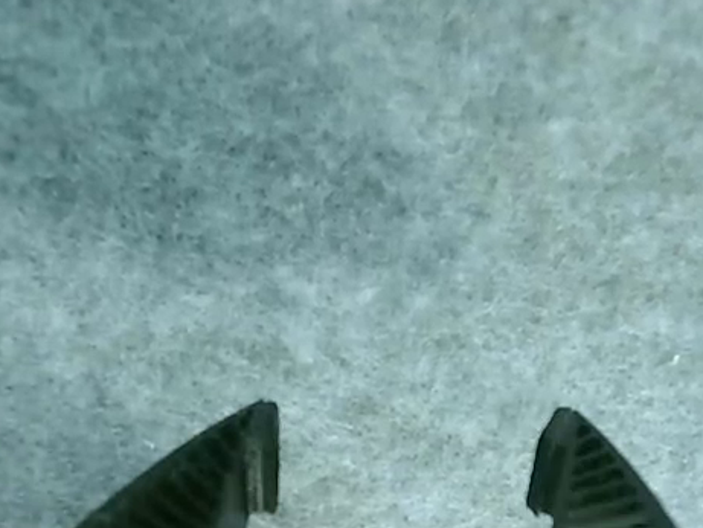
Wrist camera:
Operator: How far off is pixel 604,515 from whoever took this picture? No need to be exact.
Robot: 10 cm
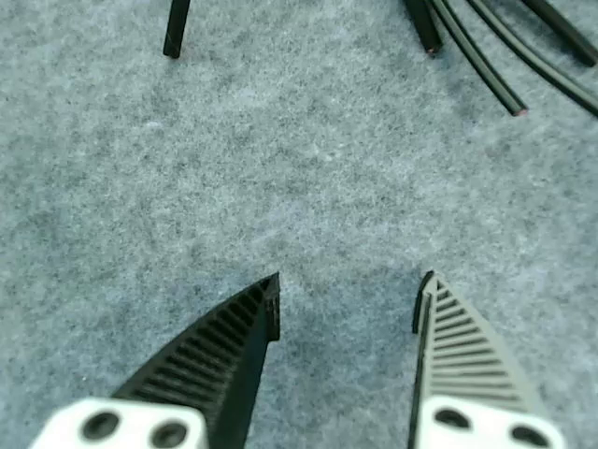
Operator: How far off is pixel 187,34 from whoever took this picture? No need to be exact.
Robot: 14 cm
